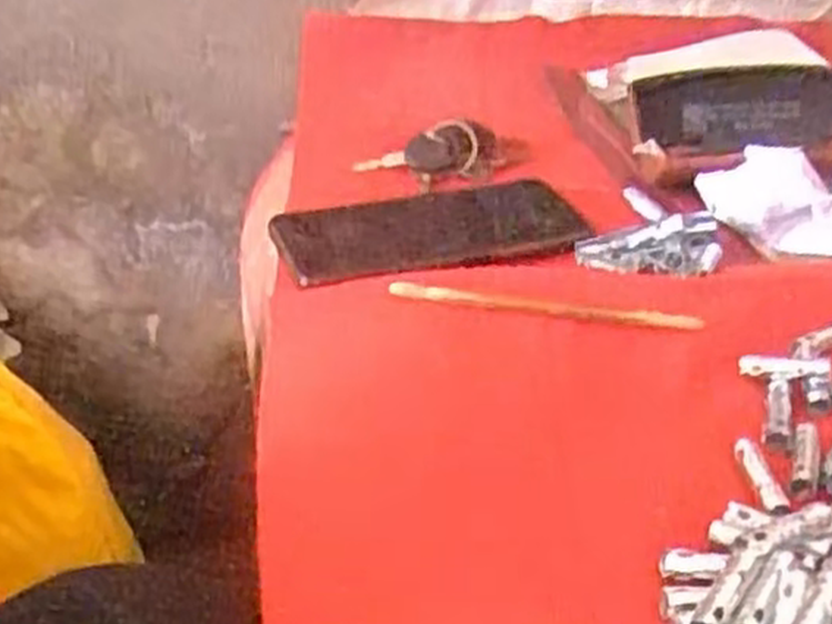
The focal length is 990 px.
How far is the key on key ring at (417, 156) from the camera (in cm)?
61.3
